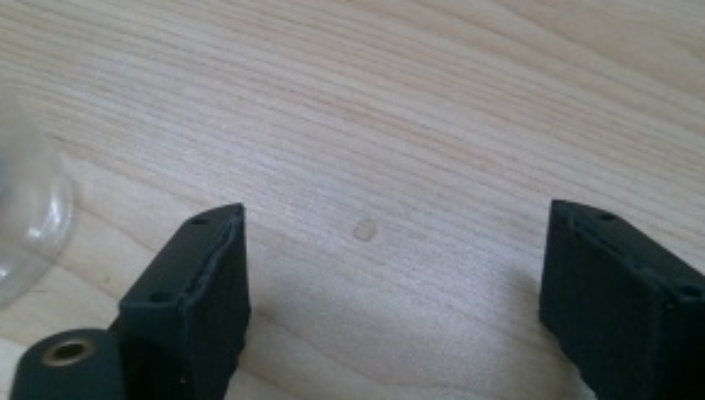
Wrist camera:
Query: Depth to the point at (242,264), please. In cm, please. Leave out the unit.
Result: 8.9
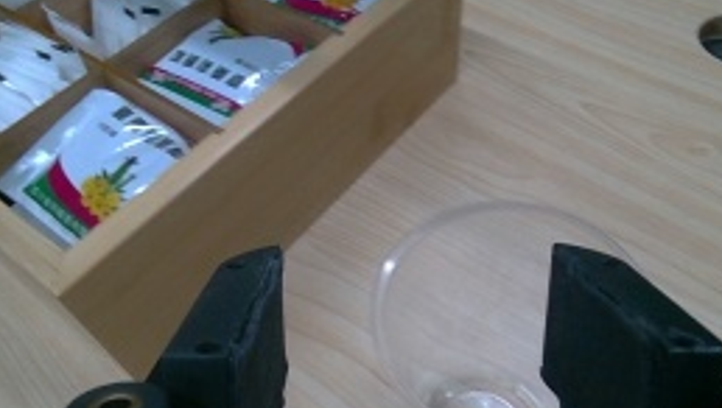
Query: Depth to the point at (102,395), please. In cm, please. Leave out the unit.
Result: 6.7
